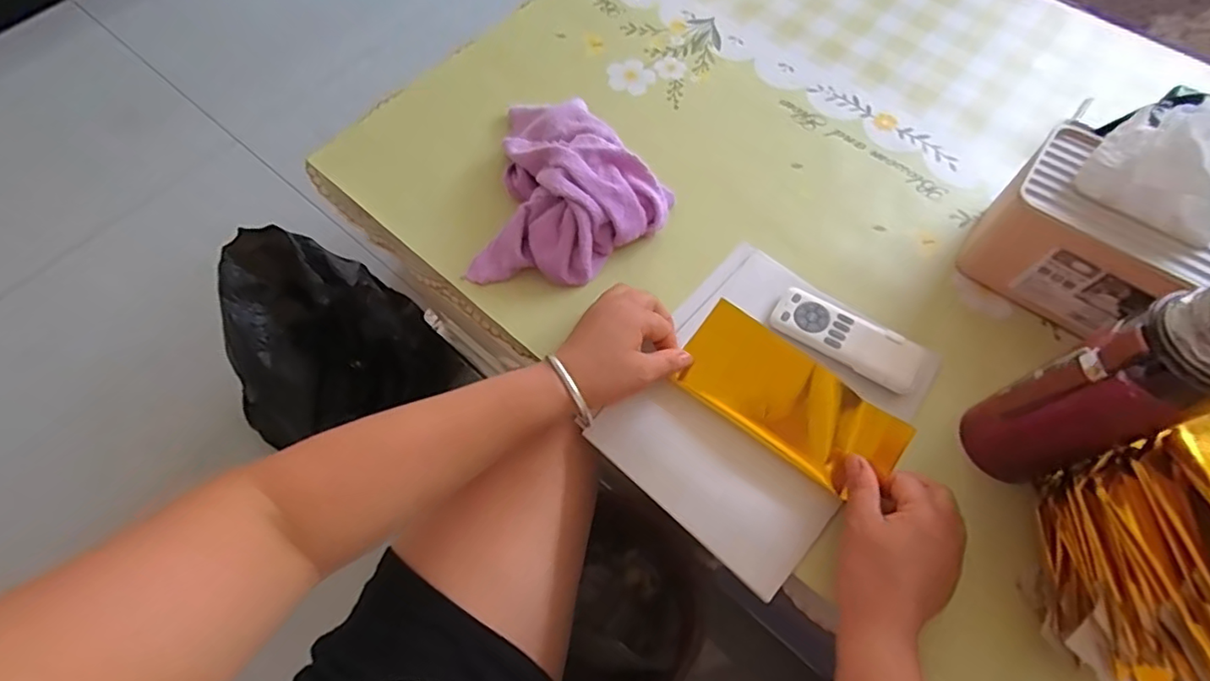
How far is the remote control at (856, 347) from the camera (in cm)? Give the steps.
Edges: (777, 302), (918, 376)
Real span across the line of sight ≈ 13.8 cm
Span in the image = sqrt((918 - 777)^2 + (376 - 302)^2) = 159 px
Focal length ≈ 580 px
Distance = focal length * real span / span in the image = 580 * 13.8 / 159 = 50.3 cm
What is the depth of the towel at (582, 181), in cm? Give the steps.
Edges: (466, 278), (673, 195)
Real span across the line of sight ≈ 21.4 cm
Span in the image = sqrt((673 - 466)^2 + (278 - 195)^2) = 223 px
Distance = focal length * real span / span in the image = 580 * 21.4 / 223 = 55.7 cm
